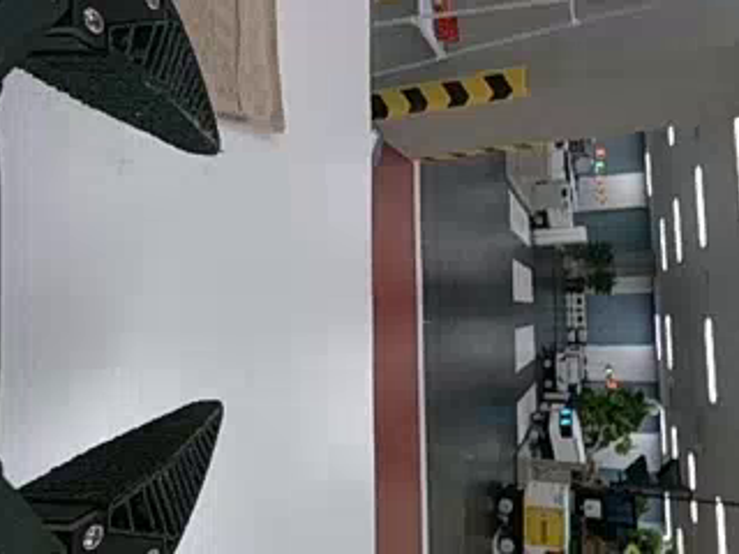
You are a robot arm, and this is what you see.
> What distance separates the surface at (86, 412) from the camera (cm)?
Its depth is about 25.9 centimetres.
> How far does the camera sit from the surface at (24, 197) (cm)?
Around 23.7 centimetres.
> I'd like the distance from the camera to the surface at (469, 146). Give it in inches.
About 107.9 inches from the camera.
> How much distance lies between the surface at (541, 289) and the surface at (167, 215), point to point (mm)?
Somewhere around 9646 millimetres.
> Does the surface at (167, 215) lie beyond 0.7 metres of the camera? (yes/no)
no
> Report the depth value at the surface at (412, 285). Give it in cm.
The depth is 309.3 centimetres.
